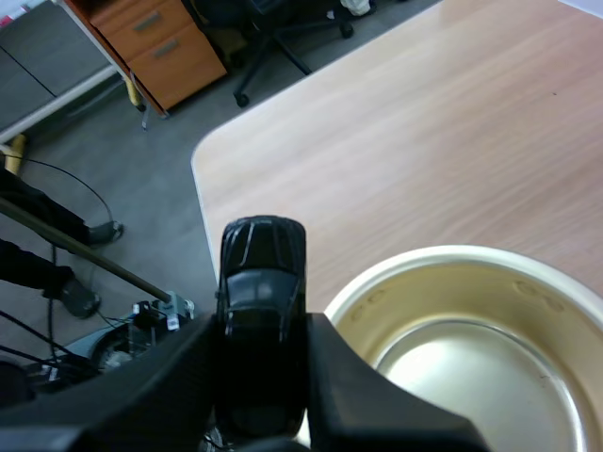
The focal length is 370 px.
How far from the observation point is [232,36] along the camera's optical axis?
6.088 feet

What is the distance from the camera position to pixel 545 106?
1.049ft

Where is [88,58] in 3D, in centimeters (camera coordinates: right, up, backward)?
(-139.3, 110.5, -233.3)

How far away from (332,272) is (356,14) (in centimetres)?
192.9

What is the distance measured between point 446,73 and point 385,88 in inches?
2.54

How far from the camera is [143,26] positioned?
165.8 cm

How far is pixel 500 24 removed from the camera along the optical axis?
0.40 meters

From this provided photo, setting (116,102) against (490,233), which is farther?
(116,102)

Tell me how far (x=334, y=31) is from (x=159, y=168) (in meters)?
1.14

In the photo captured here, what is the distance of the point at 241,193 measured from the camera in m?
0.41

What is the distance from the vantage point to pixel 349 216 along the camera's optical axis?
33.7 centimetres

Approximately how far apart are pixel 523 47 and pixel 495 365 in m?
0.32

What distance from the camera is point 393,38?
0.46 meters

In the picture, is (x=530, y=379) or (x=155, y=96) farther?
(x=155, y=96)

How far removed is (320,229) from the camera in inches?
13.42

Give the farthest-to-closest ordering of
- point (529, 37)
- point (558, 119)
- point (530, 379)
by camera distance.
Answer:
1. point (529, 37)
2. point (558, 119)
3. point (530, 379)

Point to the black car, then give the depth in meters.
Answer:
(261, 301), 0.107 meters

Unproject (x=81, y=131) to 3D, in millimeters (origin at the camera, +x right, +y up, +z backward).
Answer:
(-1480, 656, -2408)
